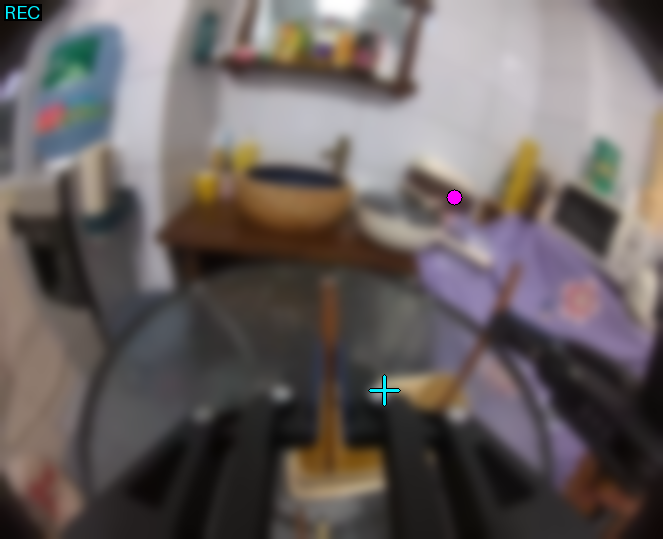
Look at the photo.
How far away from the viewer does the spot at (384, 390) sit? I'd say 7.8 cm.
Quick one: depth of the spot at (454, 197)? Estimated at 82.3 cm.
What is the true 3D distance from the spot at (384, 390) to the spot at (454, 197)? About 92.6 cm apart.
